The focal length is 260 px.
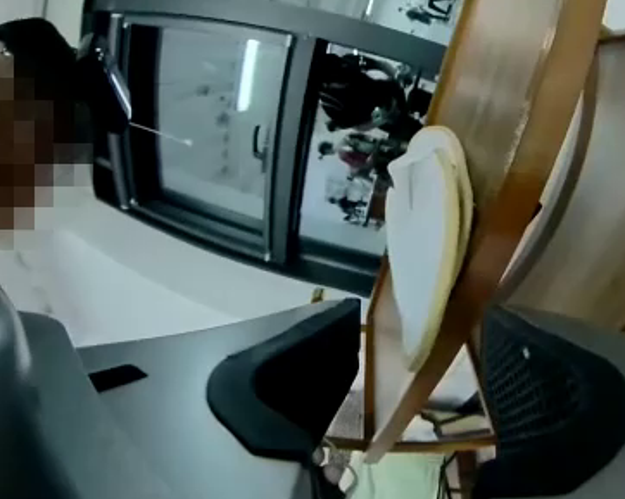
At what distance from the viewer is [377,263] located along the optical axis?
46.86 inches

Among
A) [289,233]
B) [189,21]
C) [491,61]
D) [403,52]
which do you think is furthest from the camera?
[289,233]

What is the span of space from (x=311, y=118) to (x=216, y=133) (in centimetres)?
39.0

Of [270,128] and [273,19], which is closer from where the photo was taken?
[273,19]

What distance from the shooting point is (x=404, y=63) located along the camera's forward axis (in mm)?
525

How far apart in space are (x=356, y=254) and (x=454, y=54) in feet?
3.355

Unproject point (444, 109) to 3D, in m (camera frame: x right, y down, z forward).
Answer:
(0.150, -0.164, 0.250)

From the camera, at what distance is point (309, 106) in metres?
0.760

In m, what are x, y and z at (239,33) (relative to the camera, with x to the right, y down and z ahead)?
(-0.272, -0.607, 0.644)

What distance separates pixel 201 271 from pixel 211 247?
122mm

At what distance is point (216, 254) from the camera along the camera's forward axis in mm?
1164

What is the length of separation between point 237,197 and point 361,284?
24.52 inches

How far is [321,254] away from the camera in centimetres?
120.3

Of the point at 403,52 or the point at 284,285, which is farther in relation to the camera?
the point at 284,285

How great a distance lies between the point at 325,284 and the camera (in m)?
1.095

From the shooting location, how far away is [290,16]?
1.798 ft

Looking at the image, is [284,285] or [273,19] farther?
[284,285]

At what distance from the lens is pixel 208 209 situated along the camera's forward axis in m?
1.238

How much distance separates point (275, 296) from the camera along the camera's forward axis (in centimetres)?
104.8

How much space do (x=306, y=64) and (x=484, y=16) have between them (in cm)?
59.9

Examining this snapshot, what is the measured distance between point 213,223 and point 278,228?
36.5cm

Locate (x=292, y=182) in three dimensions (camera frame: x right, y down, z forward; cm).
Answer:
(-7.3, -22.3, 89.8)

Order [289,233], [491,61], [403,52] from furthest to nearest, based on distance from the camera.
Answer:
[289,233], [403,52], [491,61]
